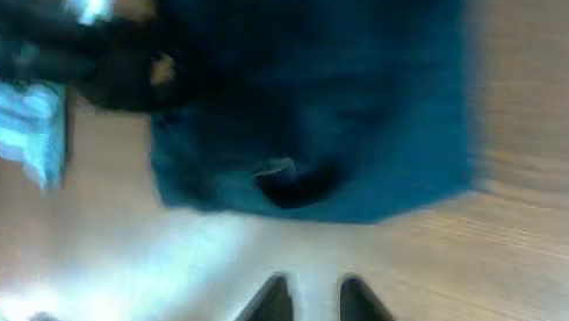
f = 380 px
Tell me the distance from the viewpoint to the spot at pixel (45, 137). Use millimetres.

542mm

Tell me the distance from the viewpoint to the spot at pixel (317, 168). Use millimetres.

296mm

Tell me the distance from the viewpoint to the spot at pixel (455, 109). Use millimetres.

233mm

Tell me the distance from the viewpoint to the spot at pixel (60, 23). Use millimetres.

238mm

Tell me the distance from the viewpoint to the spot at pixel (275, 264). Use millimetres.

334mm

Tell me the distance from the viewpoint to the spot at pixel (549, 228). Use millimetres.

205mm

